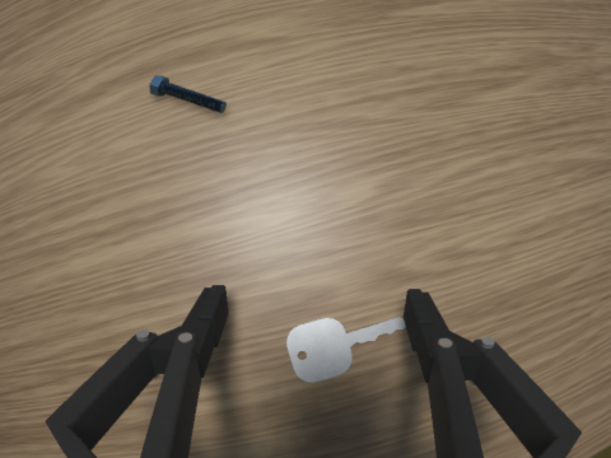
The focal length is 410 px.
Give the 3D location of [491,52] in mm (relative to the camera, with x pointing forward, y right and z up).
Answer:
(194, 101, 98)

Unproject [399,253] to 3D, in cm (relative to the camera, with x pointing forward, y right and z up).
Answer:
(17.5, 4.1, -1.1)

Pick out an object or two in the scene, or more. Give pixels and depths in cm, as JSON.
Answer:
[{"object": "key", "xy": [330, 346], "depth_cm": 16.5}, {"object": "bolt", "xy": [185, 94], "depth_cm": 18.0}]

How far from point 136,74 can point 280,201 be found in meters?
0.103

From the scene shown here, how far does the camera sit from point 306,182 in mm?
180

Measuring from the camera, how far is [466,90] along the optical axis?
0.189 m

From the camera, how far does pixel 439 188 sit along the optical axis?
0.180m

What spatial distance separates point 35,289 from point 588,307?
0.279m

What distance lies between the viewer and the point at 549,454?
0.077 metres

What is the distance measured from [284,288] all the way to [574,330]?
14.6cm

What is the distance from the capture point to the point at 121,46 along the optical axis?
193 mm

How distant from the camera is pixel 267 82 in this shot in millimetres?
188

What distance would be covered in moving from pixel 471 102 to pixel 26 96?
0.244m

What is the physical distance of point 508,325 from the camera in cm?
17.0

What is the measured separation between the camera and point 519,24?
0.198 meters
